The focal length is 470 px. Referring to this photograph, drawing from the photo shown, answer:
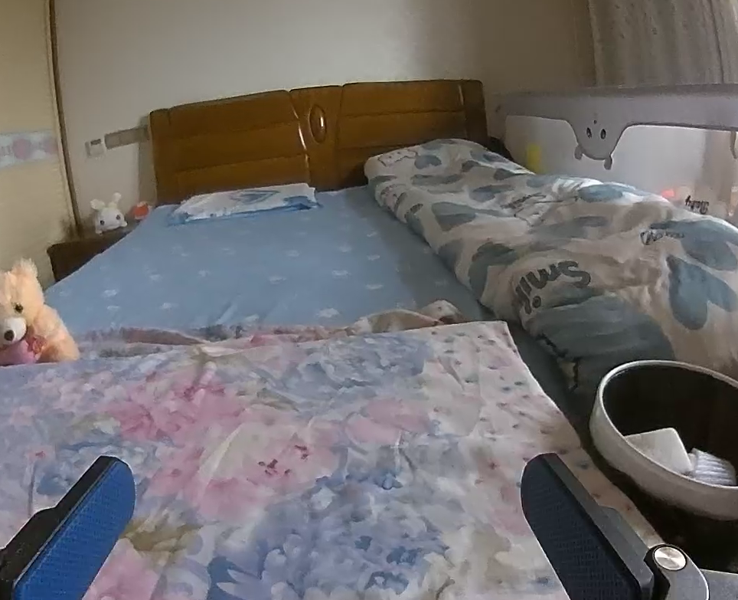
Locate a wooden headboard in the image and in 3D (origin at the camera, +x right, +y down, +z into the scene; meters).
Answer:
(316, 142), at (-0.260, -0.813, 2.346)

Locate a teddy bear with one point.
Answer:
[17,315]

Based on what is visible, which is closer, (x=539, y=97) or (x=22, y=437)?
(x=22, y=437)

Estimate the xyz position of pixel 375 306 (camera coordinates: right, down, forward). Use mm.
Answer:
(12, 11, 904)

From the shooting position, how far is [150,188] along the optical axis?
7.800 feet

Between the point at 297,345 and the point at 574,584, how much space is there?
1.654 feet

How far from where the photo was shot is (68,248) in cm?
207.0

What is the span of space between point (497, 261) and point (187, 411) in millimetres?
596

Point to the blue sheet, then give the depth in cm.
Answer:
[255,273], 117.4 cm

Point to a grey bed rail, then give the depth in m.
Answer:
(653, 135), 1.125 m

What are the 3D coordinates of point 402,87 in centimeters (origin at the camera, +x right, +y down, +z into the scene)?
(19.2, -111.3, 231.2)

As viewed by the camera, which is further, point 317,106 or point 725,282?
point 317,106

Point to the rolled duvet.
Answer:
[599,273]

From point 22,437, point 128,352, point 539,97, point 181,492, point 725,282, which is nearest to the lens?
point 181,492

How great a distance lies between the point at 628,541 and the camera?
0.232 feet

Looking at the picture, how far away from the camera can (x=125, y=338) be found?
77.4 cm

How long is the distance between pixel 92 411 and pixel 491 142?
7.742 ft

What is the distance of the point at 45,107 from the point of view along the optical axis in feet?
6.631

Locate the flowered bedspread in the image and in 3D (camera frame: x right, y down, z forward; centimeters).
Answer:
[270, 510], at (-6.8, 14.9, 30.7)

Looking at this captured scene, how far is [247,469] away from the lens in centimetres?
35.3

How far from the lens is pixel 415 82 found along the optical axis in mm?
2312

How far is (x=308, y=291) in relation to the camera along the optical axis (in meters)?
1.003

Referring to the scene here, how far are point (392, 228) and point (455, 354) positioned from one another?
102.8 cm
